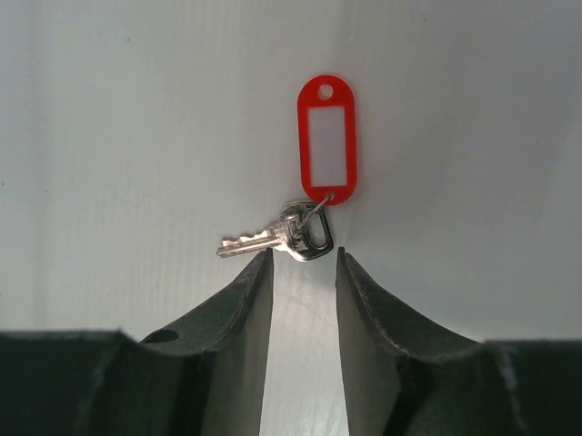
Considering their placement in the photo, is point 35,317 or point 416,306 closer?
point 416,306

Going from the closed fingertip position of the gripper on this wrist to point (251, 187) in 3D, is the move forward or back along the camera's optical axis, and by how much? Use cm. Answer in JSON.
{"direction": "forward", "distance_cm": 1.9}

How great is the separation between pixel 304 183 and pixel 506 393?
13.2 centimetres

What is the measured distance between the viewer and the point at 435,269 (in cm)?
15.0

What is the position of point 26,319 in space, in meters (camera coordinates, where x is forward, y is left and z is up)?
(0.227, 0.150, -0.058)

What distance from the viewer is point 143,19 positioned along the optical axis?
0.553ft

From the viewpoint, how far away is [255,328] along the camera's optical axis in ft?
0.313

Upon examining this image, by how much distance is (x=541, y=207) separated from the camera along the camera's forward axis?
0.135 meters

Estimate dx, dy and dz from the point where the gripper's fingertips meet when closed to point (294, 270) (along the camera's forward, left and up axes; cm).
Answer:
(2.0, 0.3, -0.6)

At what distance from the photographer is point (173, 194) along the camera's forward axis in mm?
181

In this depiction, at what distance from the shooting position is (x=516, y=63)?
12.9 centimetres

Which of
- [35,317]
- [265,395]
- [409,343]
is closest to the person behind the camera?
[409,343]

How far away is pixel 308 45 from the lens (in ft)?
0.490

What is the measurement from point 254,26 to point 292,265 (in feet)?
0.322

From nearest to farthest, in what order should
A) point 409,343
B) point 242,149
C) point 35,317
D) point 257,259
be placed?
point 409,343
point 257,259
point 242,149
point 35,317

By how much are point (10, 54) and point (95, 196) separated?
80mm

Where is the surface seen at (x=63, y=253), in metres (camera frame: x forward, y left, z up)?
(0.209, 0.119, -0.019)

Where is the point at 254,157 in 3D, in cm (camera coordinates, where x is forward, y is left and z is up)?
(16.5, 1.5, 2.5)

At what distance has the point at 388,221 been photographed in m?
0.152

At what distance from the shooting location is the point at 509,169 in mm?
135

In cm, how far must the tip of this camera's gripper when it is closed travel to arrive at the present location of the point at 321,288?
2.3

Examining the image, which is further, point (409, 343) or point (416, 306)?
point (416, 306)

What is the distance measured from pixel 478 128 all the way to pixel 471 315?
0.234ft

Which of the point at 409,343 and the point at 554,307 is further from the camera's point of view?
the point at 554,307

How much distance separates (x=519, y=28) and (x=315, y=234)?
0.103 metres

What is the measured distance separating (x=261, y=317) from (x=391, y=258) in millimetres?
68

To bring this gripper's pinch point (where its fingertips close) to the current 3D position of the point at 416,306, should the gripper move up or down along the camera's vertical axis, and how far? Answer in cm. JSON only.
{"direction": "down", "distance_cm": 1.9}
